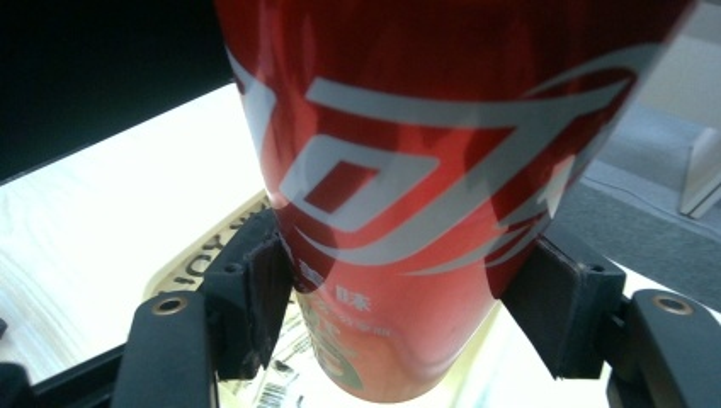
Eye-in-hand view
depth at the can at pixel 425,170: 5 centimeters
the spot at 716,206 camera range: 140 centimeters
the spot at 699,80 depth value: 114 centimeters
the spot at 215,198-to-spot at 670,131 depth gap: 133 centimeters
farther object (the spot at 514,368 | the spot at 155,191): the spot at 155,191
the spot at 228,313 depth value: 7 centimeters
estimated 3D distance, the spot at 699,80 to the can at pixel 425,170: 156 centimeters
